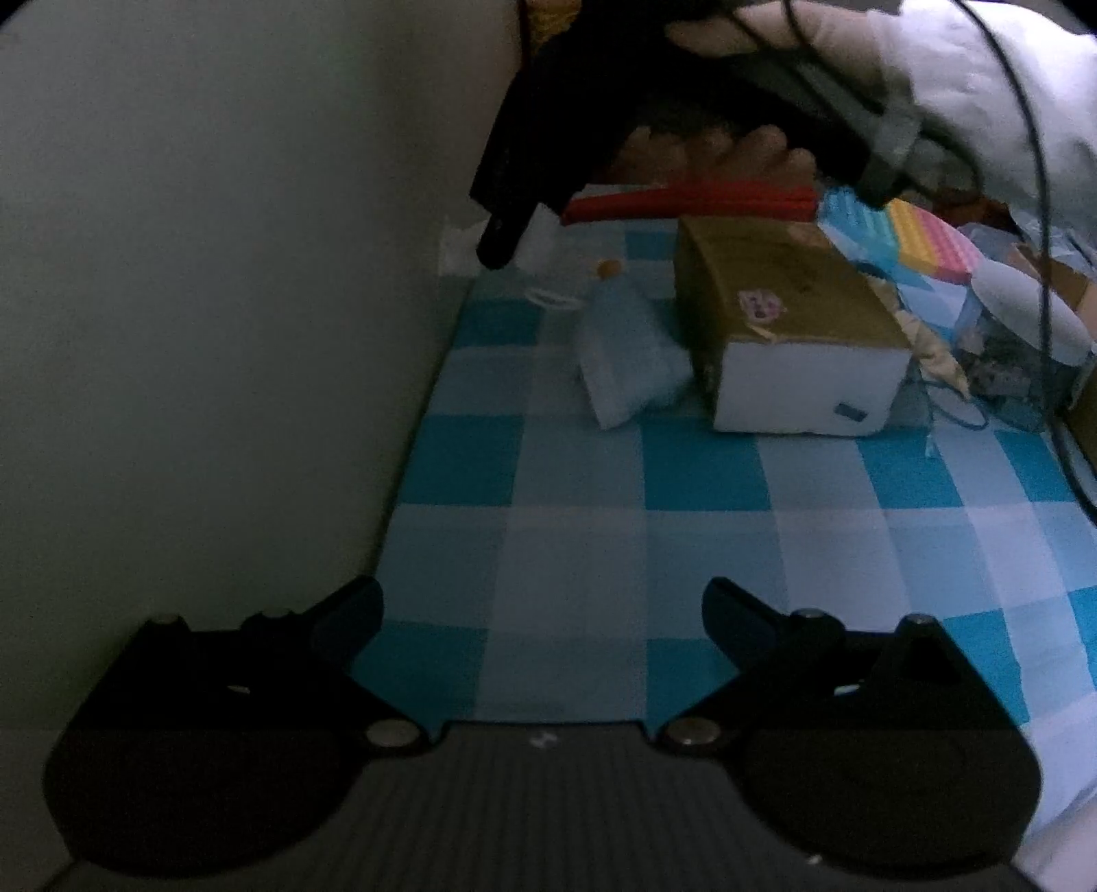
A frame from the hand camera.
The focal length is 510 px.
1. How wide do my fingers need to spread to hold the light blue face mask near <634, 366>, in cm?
Probably around 4.4 cm.
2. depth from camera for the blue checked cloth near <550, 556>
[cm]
Looks like 19.3 cm.
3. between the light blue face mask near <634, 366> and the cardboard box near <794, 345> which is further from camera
The light blue face mask is the more distant one.
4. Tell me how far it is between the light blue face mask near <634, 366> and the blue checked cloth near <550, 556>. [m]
Best guess: 0.092 m.
